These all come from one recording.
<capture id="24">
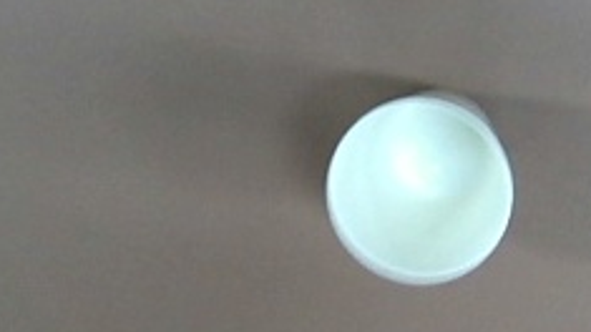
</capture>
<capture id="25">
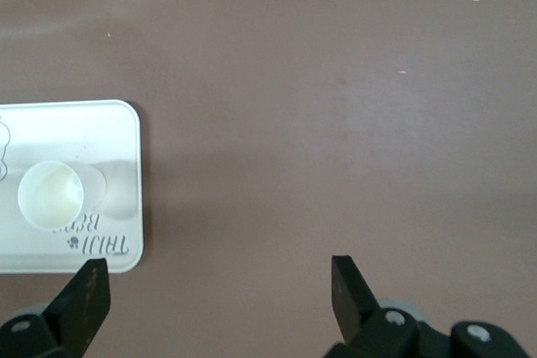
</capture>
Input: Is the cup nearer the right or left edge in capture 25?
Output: left
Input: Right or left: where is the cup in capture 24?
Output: right
